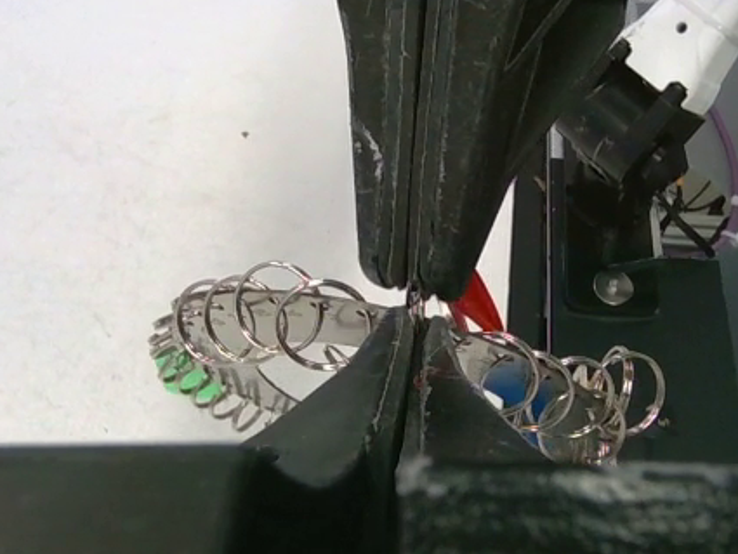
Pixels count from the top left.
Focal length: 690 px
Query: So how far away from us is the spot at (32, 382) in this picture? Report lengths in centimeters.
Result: 50.4
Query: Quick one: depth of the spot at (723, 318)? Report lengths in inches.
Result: 19.2
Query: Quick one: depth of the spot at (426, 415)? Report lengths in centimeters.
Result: 9.0
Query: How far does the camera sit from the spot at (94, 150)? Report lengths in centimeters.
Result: 60.5
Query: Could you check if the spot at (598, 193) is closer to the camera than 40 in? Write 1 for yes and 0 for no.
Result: 1
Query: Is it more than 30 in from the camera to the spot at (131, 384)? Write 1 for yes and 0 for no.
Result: 0
